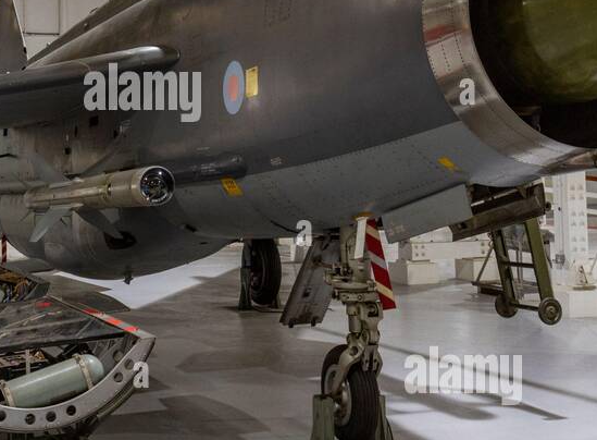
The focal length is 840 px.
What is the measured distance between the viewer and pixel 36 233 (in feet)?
19.3

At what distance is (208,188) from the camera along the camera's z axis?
16.4ft

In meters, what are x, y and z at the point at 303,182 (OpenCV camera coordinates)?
(0.02, -0.19, 4.32)

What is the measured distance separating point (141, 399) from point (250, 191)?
2241mm

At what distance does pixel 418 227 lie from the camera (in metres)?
4.45

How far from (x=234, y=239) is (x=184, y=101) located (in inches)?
43.4

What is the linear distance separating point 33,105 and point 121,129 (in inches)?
30.0

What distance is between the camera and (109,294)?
11312mm

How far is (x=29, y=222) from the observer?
26.4ft

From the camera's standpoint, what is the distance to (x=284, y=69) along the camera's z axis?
4121 mm

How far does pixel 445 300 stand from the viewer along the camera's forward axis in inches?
440

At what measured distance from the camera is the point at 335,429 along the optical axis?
5.08 m

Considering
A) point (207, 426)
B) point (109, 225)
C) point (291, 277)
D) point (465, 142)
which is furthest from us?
point (291, 277)

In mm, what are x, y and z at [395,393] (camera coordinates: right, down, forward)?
(670, 1254, 6560)

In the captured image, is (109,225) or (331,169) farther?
(109,225)

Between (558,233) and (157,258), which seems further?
(558,233)

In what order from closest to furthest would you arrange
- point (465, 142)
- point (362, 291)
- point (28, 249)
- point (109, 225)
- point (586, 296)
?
1. point (465, 142)
2. point (362, 291)
3. point (109, 225)
4. point (28, 249)
5. point (586, 296)

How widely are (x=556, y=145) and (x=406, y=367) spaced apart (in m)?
4.14

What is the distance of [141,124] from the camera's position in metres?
5.46

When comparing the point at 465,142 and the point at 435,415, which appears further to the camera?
the point at 435,415

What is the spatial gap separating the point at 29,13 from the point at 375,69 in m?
17.3

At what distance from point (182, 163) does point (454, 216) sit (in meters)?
1.61

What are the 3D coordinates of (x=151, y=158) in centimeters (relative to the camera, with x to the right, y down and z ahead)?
(-94, -39, 531)
